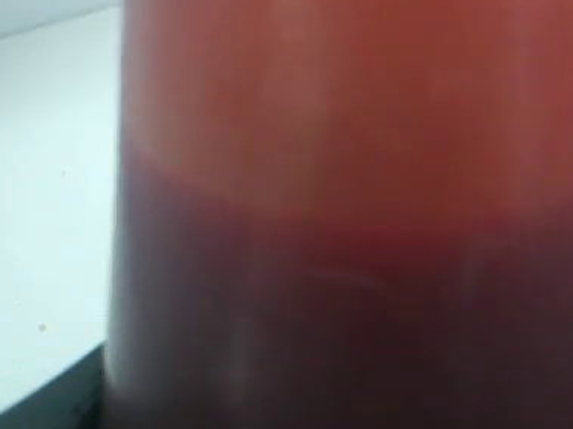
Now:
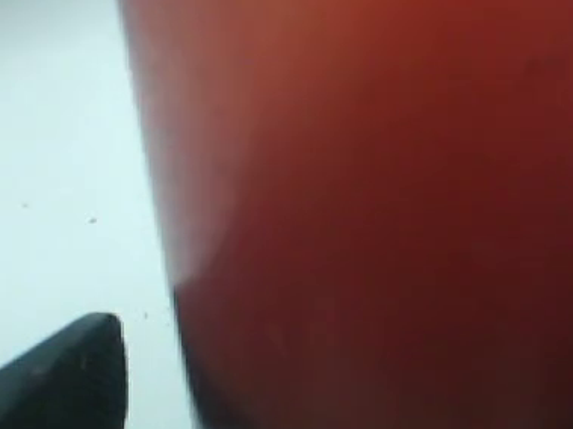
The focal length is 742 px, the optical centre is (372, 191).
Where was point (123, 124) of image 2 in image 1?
[71, 219]
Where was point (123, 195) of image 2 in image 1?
[71, 301]
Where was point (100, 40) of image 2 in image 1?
[46, 123]
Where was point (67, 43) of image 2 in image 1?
[11, 127]
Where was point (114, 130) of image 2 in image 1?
[61, 226]
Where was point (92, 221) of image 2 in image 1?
[39, 333]
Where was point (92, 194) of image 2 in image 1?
[39, 301]
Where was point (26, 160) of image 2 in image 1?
out of view
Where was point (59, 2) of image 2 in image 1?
[3, 82]
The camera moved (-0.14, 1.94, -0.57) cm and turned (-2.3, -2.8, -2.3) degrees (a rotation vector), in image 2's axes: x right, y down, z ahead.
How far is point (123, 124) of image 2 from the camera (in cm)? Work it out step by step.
Same point in image 1: (71, 219)
Lens distortion: small
Corrected for the turn = (71, 219) rotated by (2.3, 2.8, 2.3) degrees = (112, 178)
Shift in y = 178 - 124 = 54 px
Pixels from centre = 178 - 191 = -13 px
Depth = (focal length * move down - pixels from centre * move ahead) / shift = (742 * 1.94 - (-13) * (-0.57)) / 54 = (1439.48 - 7.41) / 54 = 1432.07 / 54 = 26.5 cm
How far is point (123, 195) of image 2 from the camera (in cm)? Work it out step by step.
Same point in image 1: (71, 301)
Lens distortion: small
Corrected for the turn = (71, 301) rotated by (2.3, 2.8, 2.3) degrees = (110, 258)
Shift in y = 258 - 195 = 63 px
Pixels from centre = 258 - 191 = 67 px
Depth = (focal length * move down - pixels from centre * move ahead) / shift = (742 * 1.94 - 67 * (-0.57)) / 63 = (1439.48 - (-38.19)) / 63 = 1477.67 / 63 = 23.5 cm
